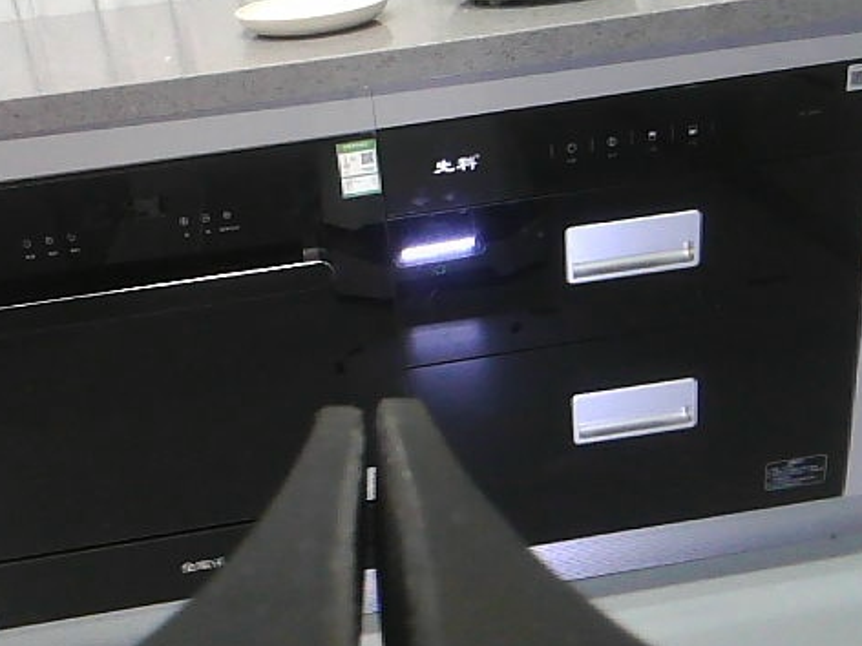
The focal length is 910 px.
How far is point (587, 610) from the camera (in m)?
0.073
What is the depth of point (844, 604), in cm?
123.8
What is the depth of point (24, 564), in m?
1.183
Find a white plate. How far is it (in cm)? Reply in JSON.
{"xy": [327, 19], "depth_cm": 105.7}
